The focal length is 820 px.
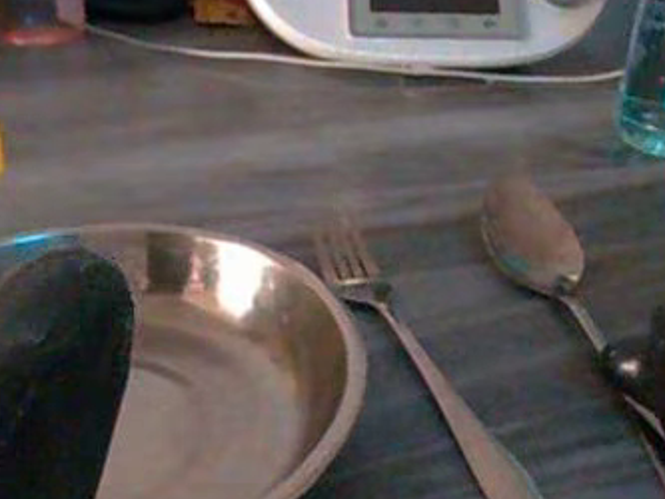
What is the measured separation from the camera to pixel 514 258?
13.26 inches

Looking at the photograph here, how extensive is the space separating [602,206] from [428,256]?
0.362 feet

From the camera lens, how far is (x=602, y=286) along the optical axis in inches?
12.97

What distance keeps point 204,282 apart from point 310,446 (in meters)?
0.084

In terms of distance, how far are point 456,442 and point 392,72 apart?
1.232 ft

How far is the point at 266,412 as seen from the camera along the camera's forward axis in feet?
0.809

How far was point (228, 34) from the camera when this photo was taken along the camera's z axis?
25.19 inches

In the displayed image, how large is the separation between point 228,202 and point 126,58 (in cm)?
24.3

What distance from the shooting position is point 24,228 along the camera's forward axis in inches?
13.75

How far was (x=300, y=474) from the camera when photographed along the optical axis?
0.194 m

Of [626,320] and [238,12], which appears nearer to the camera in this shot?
[626,320]

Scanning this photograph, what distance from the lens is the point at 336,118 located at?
491 millimetres

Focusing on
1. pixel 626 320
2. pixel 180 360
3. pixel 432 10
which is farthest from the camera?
pixel 432 10

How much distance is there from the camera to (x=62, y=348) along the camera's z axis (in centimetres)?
7.6

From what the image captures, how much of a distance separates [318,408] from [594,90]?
15.86 inches

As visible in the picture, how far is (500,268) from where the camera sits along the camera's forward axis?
0.335 m

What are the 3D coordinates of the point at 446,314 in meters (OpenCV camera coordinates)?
(0.044, 0.024, 0.306)

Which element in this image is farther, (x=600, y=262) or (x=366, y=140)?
(x=366, y=140)

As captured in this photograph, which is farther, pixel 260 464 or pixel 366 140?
pixel 366 140

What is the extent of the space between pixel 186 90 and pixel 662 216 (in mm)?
300

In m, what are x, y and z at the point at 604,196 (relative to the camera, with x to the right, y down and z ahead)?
(0.139, -0.027, 0.408)

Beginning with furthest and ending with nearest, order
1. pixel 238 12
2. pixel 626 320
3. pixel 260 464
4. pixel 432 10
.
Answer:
pixel 238 12
pixel 432 10
pixel 626 320
pixel 260 464

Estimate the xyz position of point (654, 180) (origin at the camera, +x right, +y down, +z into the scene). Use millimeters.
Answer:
(173, -37, 429)
